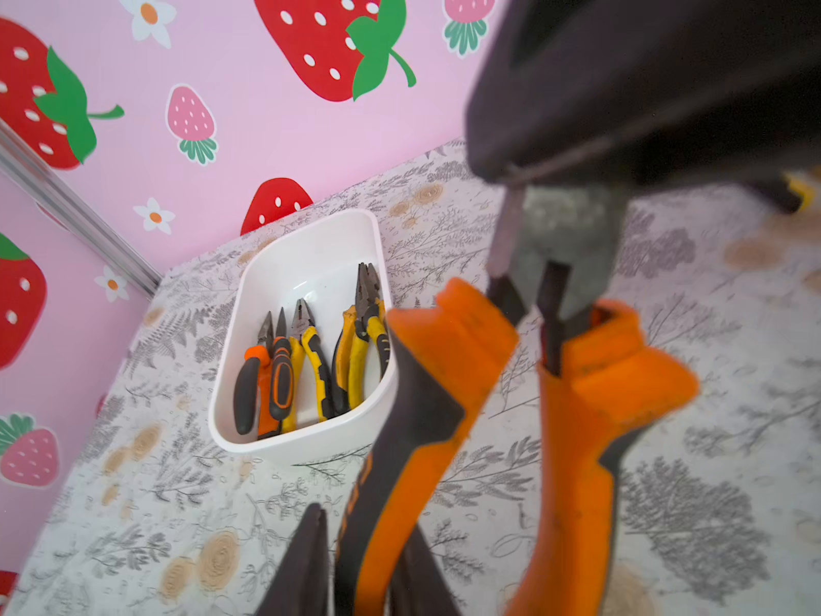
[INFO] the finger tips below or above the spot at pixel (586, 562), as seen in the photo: above
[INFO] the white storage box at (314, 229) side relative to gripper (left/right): left
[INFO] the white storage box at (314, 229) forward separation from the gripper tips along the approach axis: 32 cm
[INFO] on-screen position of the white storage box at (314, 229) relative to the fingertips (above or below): above
